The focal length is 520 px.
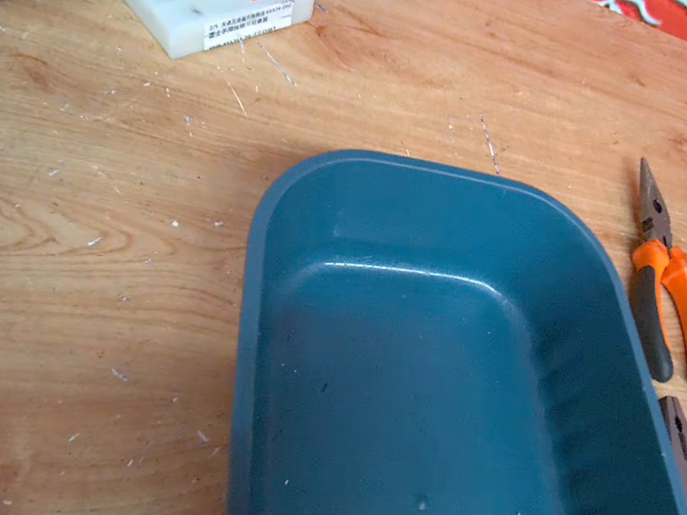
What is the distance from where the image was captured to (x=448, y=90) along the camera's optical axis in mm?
361

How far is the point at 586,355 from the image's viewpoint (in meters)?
0.233

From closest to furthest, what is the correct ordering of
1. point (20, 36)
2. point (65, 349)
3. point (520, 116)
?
point (65, 349) < point (20, 36) < point (520, 116)

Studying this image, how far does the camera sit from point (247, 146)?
0.952 feet

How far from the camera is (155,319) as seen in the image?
232mm

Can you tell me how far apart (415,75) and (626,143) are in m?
0.180

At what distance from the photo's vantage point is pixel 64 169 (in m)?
0.256

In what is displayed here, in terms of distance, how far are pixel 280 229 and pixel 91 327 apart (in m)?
0.084

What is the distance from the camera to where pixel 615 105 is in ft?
1.361

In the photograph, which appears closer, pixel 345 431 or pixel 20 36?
pixel 345 431

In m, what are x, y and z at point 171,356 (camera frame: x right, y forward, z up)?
(-0.069, 0.225, -0.039)

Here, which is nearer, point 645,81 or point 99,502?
point 99,502

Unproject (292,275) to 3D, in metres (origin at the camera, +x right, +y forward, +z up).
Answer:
(-0.022, 0.249, -0.008)

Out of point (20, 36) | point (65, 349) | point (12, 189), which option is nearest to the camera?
point (65, 349)

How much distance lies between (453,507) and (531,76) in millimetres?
311

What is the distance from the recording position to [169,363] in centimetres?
22.3

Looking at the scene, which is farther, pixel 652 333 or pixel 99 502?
pixel 652 333

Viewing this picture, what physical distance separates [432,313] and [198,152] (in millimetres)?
140

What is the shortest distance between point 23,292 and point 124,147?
0.080m

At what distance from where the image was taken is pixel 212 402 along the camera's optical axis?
0.721ft

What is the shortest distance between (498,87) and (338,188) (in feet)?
0.692

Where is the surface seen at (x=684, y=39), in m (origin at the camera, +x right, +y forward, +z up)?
(0.369, 0.536, 0.221)

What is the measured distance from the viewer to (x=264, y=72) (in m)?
0.320
